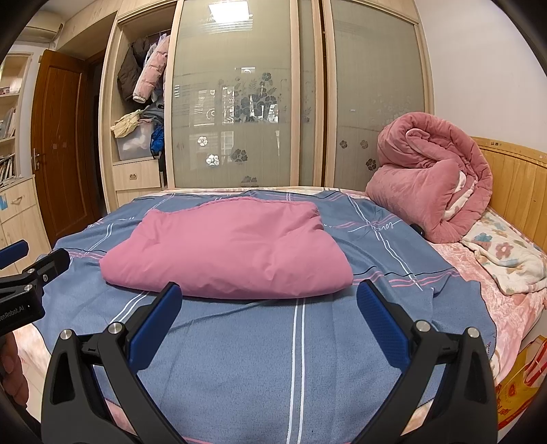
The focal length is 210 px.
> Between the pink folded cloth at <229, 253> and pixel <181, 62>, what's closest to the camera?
The pink folded cloth at <229, 253>
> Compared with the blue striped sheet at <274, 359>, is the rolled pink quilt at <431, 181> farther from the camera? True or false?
True
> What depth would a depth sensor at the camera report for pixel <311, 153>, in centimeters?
121.8 cm
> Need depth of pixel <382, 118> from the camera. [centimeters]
109.5 cm
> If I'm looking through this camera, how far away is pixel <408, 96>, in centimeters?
101.4 cm
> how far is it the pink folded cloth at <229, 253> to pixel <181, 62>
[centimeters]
128.0 cm
